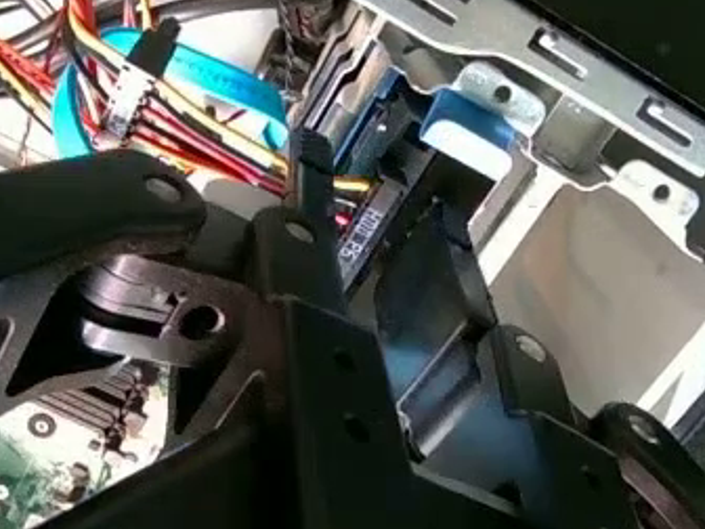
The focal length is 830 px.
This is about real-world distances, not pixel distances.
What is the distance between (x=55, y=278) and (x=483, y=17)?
0.079 meters

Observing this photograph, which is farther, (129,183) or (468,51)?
(468,51)

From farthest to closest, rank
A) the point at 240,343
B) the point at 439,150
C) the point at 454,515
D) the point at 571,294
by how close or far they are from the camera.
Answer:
the point at 571,294 → the point at 439,150 → the point at 240,343 → the point at 454,515

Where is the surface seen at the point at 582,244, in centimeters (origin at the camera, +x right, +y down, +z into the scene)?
(7.2, -0.6, 26.3)

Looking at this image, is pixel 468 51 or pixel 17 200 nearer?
pixel 17 200

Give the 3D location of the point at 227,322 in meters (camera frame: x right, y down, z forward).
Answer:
(-0.017, 0.008, 0.111)

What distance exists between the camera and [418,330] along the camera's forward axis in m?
0.139

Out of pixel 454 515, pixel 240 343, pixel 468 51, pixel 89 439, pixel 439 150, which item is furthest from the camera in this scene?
pixel 89 439

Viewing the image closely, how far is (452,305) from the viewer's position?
0.431 ft

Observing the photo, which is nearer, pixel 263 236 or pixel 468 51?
pixel 263 236

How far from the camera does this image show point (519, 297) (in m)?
0.296

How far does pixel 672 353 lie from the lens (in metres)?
0.165

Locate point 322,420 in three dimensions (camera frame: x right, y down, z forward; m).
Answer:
(-0.003, 0.015, 0.082)

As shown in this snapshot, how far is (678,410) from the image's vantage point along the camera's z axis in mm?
163

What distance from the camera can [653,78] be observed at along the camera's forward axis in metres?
0.133

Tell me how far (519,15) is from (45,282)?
8.5 cm

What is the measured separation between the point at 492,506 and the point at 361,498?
0.079 feet

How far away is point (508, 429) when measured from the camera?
106mm

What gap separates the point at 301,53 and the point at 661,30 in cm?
15.2

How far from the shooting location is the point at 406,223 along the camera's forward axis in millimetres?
159

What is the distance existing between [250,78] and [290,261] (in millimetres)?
97

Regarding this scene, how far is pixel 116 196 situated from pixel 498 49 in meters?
0.068

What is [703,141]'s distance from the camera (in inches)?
5.61
